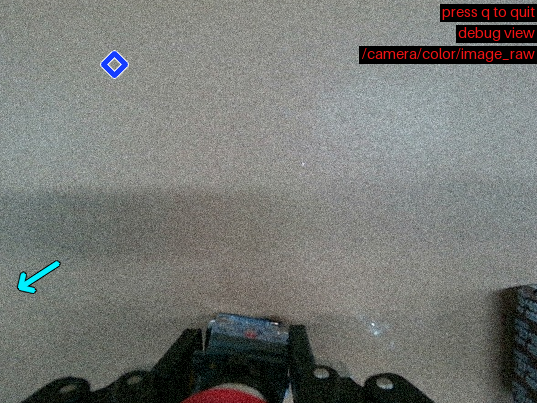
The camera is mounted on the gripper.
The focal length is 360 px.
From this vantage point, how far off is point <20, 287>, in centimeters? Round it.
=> approximately 16 cm
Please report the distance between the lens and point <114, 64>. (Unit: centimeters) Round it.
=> approximately 16 cm
